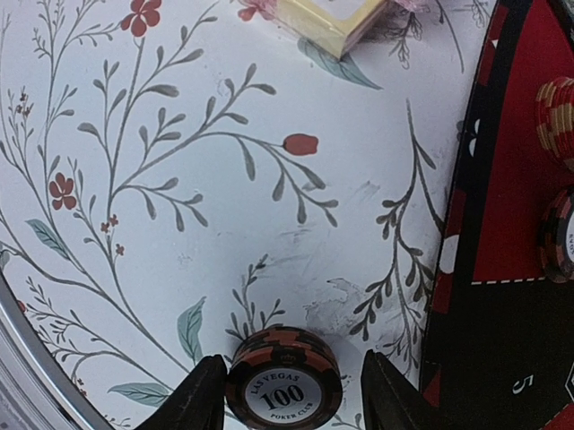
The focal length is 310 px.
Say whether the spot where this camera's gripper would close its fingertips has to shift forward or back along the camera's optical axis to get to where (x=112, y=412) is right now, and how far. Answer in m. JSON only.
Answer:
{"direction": "forward", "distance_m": 0.018}

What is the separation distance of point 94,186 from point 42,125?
1.63 inches

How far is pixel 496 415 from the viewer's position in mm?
107

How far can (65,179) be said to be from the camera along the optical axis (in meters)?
0.100

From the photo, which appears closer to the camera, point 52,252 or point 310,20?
point 310,20

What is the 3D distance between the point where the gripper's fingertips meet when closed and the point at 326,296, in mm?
28

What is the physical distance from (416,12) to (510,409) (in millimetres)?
189

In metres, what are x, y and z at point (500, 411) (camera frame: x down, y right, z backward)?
(0.100, 0.107, -0.106)

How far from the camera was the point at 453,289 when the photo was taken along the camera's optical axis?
0.099m

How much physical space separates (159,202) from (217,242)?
0.082 ft

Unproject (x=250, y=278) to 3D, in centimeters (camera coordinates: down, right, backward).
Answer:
(2.2, -1.3, -10.2)

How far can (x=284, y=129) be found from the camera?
0.097 meters

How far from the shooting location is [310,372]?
0.086 meters

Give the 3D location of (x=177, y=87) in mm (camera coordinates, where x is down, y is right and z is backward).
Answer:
(-44, -39, -96)

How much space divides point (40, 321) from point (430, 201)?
17.7 centimetres

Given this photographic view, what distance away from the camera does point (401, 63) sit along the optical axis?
93 mm

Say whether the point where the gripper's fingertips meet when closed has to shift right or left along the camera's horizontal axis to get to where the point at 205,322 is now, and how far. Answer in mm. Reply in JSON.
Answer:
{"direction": "left", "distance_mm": 32}

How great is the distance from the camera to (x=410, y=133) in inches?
3.78

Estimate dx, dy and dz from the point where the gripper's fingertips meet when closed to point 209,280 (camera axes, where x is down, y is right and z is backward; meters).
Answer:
(-0.029, -0.029, -0.009)

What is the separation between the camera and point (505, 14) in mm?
87

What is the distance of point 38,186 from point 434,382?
7.34 inches

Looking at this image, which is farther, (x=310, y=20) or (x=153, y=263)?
(x=153, y=263)

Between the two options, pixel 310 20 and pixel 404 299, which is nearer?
pixel 310 20

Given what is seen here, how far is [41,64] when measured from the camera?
94 millimetres
